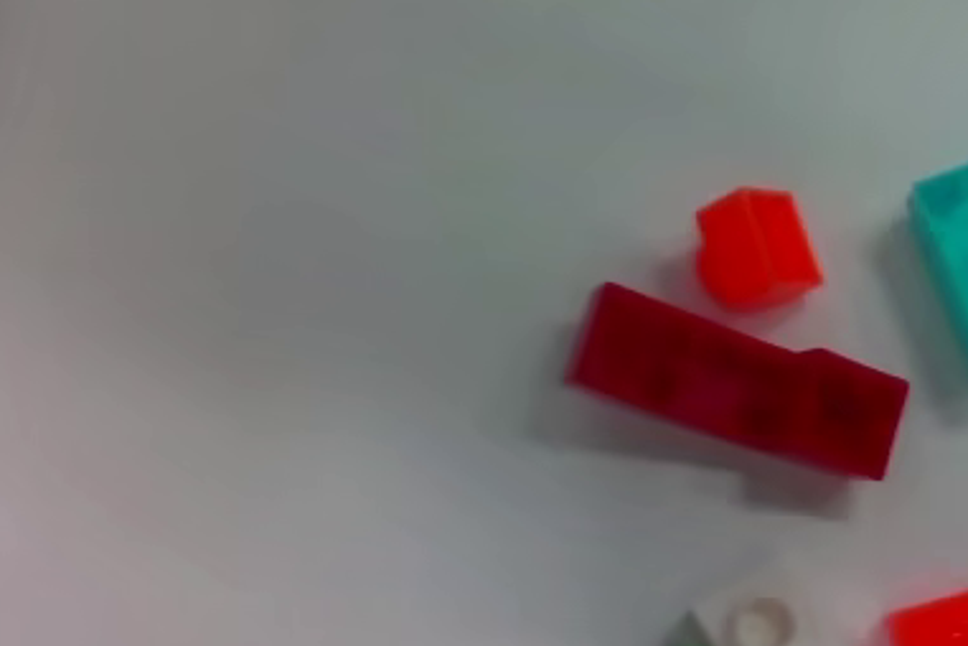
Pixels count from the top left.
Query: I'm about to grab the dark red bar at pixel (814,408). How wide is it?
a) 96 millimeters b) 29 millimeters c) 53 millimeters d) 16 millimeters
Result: d)
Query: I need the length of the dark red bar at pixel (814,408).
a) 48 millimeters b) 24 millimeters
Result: a)
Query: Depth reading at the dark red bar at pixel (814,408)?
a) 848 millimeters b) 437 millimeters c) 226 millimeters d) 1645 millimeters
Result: c)
